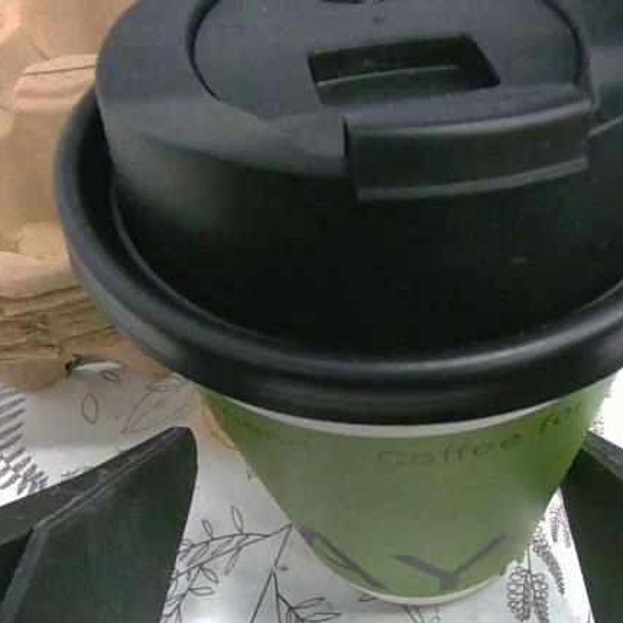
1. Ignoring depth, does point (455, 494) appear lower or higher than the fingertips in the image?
lower
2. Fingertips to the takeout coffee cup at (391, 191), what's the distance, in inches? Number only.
3.9
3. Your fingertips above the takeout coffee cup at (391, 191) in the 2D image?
no
